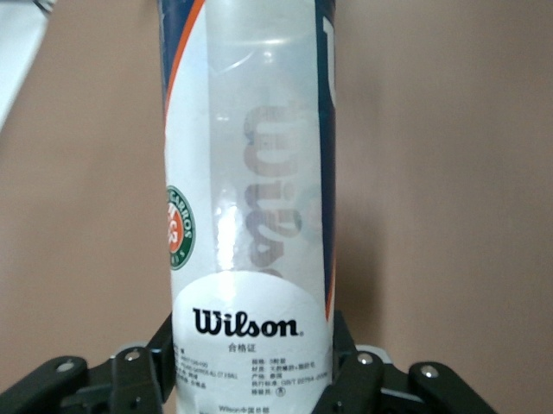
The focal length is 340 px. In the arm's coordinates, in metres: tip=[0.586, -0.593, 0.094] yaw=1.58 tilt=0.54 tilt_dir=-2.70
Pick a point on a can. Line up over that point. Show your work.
Can: pixel (248, 64)
Where the gripper would land: (258, 337)
Error right in the picture ≈ 0.027 m, ignoring height (the point only appears left of the landing spot because of the viewpoint)
Error up in the picture ≈ 0.076 m
Picture right, in the arm's axes = (cos(yaw), sin(yaw)) = (cos(1.58), sin(1.58)) = (-0.009, 1.000)
Picture up, in the arm's axes = (-sin(yaw), cos(yaw)) = (-1.000, -0.009)
Move = error right × picture right + error up × picture up = 0.027 × (-0.009, 1.000) + 0.076 × (-1.000, -0.009) = (-0.076, 0.026) m
Target = tip + move = (0.586, -0.593) + (-0.076, 0.026) = (0.510, -0.567) m
Length of the move = √((-0.076)² + 0.026²) = 0.080 m
Already lined up (within 0.02 m)? 0.080 ≥ 0.02, so no
